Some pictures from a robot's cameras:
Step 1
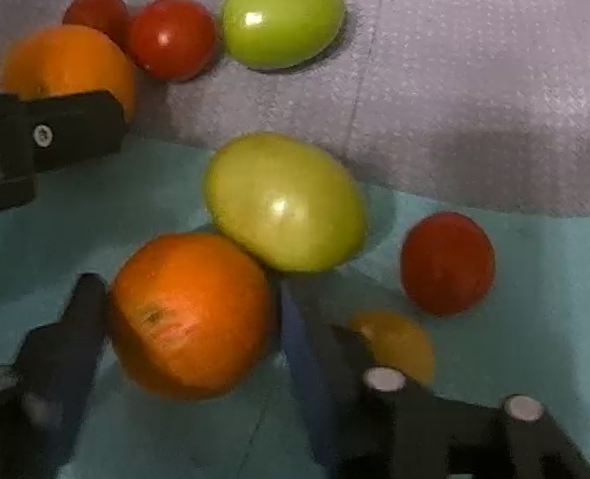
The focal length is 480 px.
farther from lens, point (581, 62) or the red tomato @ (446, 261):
point (581, 62)
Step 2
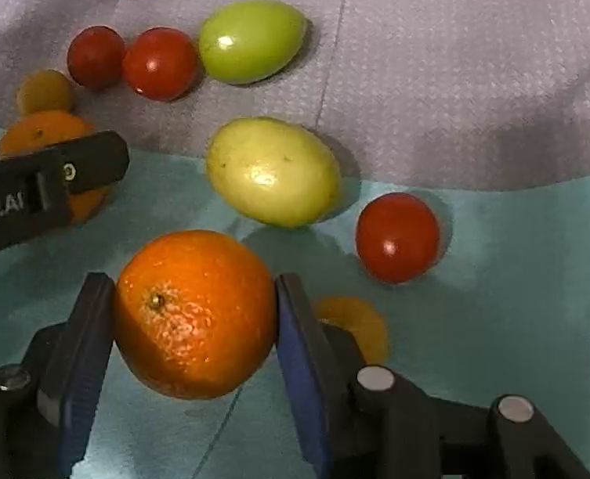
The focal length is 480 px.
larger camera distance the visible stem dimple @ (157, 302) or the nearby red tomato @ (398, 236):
nearby red tomato
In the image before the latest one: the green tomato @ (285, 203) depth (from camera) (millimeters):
116
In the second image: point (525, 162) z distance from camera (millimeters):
154
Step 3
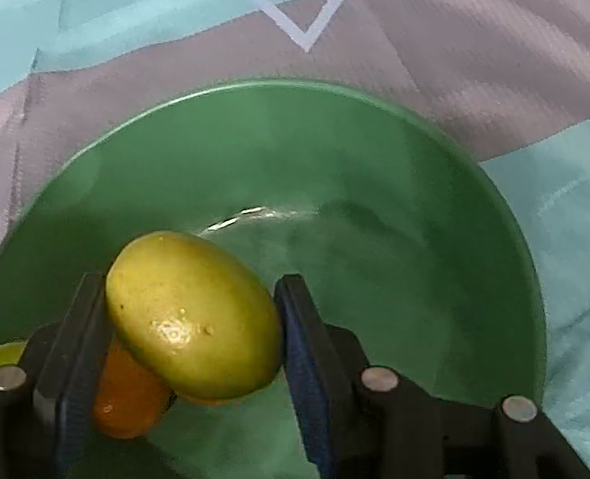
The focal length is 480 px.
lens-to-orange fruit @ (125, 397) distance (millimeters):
180
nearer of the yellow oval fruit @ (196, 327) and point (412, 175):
yellow oval fruit @ (196, 327)
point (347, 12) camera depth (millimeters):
290
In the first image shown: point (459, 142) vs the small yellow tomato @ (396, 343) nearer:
small yellow tomato @ (396, 343)
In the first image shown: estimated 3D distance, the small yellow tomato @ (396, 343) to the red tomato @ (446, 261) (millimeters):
24
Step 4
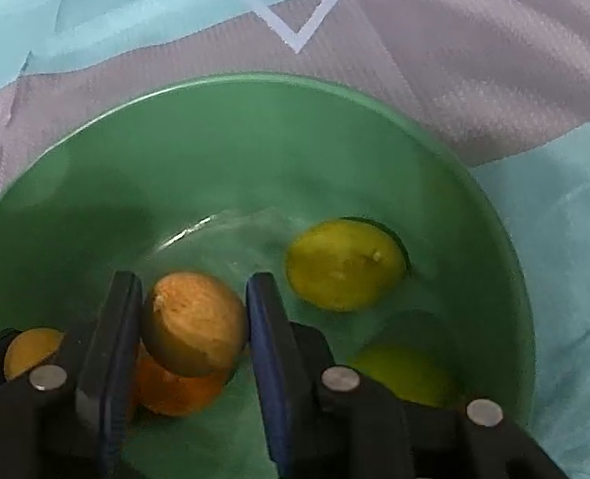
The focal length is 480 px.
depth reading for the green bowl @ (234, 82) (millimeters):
167
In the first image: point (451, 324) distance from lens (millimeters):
132
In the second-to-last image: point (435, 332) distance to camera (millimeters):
192
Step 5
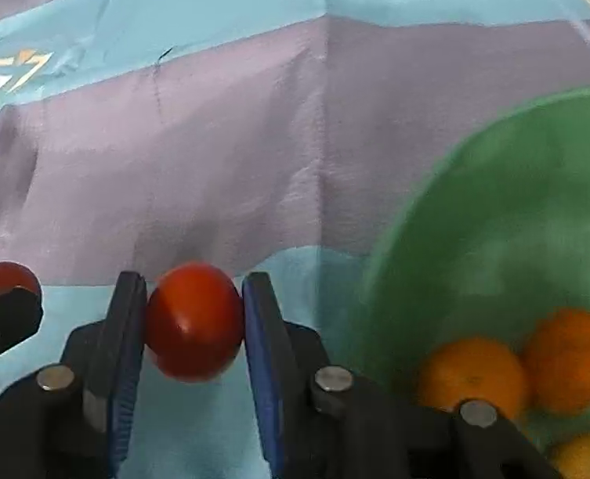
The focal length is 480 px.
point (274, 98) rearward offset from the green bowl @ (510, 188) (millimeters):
96
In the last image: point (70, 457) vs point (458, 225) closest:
point (70, 457)
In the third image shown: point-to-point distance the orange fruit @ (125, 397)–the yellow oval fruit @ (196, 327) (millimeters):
106
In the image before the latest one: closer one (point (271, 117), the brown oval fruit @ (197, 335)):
brown oval fruit @ (197, 335)
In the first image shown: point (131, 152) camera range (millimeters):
155
